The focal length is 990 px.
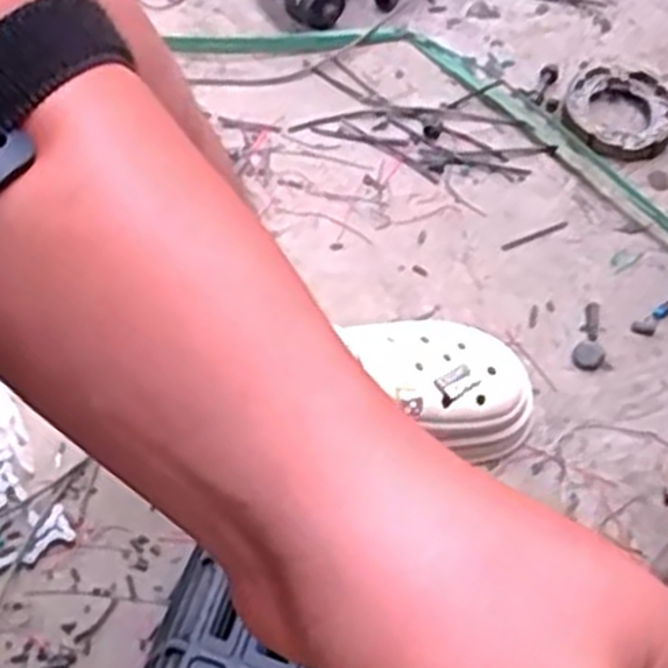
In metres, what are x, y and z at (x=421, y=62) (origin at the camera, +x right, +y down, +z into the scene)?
(0.090, -0.281, 1.044)

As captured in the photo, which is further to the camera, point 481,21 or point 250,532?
point 481,21

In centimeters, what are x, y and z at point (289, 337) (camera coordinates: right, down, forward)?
(-0.9, 0.1, 20.8)

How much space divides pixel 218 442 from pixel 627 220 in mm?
799

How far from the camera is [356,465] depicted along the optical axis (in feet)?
0.64

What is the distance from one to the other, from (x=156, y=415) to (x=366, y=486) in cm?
4.8

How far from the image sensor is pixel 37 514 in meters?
0.78

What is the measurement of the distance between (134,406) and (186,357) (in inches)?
0.67

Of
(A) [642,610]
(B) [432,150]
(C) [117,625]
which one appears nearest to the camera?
(A) [642,610]

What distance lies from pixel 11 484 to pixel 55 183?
24.93 inches

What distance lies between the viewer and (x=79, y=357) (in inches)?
8.38

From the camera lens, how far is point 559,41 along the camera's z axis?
106.2 cm

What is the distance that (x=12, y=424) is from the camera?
82.1 centimetres

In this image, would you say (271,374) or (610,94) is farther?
(610,94)

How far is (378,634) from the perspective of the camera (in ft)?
0.60

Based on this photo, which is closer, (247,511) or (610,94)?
(247,511)

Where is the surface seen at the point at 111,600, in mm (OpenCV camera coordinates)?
(-173, 207, 746)

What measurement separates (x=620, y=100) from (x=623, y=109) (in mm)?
12

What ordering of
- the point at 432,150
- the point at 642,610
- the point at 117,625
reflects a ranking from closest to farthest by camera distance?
the point at 642,610, the point at 117,625, the point at 432,150

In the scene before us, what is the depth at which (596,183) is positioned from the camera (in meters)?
0.95

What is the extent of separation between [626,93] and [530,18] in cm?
15.1

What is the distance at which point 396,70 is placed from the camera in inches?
40.70

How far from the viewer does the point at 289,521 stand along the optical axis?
0.19m
